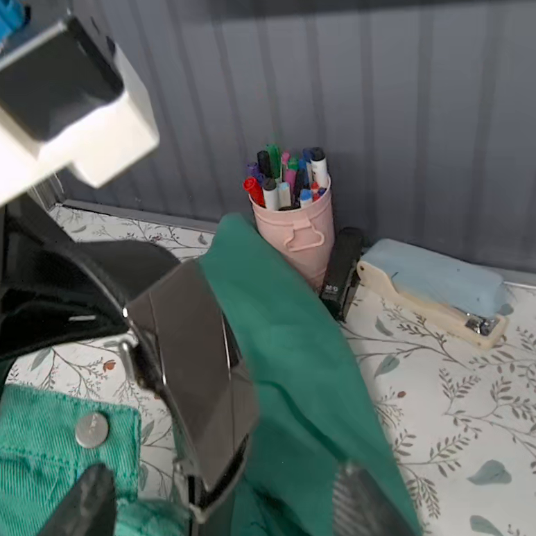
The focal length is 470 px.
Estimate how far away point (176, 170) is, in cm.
71.3
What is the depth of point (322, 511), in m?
0.336
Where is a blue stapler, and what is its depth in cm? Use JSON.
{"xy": [454, 292], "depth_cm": 44.9}
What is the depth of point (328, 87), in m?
0.519
